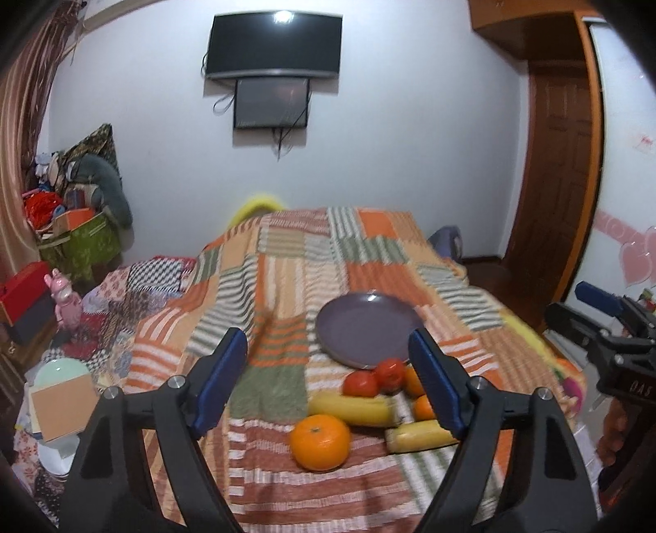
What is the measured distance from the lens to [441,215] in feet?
5.63

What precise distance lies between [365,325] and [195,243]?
4.375 feet

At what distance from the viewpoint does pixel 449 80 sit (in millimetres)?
1247

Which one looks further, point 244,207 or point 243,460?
point 244,207

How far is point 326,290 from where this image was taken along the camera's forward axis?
0.53 m

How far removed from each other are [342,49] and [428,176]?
39.59 inches

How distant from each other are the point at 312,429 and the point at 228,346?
18.9 centimetres

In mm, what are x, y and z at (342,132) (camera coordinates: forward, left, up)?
(1311, -78, 761)

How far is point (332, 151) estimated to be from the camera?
1356mm

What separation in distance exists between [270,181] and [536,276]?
214.8 centimetres

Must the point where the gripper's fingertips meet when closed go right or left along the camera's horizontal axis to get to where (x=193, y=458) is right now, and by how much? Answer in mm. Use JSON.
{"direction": "left", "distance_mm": 31}

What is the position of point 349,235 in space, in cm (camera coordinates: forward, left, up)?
(72.4, -5.8, 8.3)

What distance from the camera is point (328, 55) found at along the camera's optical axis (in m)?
1.02

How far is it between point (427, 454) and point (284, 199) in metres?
1.40

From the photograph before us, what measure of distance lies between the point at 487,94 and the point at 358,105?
112.7 cm

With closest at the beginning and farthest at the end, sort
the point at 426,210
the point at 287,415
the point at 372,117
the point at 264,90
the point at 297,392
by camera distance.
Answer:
the point at 287,415 → the point at 297,392 → the point at 264,90 → the point at 372,117 → the point at 426,210

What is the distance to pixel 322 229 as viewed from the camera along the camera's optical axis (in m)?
0.73

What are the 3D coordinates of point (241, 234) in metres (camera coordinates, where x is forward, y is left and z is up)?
(0.654, 0.239, 0.083)

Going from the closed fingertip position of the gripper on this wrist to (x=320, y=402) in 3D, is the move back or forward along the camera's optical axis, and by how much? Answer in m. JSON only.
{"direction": "forward", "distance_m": 0.134}

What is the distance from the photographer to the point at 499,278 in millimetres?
1819

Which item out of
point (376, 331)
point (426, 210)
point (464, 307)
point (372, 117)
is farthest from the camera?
point (426, 210)

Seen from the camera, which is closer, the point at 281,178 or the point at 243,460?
the point at 243,460

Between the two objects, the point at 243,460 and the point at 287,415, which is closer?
the point at 243,460

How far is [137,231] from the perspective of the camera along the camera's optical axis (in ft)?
4.10

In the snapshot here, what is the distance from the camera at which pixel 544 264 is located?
149.0 cm

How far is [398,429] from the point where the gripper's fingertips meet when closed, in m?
0.19

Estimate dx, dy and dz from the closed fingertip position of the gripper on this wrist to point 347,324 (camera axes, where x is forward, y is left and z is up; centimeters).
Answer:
(30.5, -3.2, -7.1)
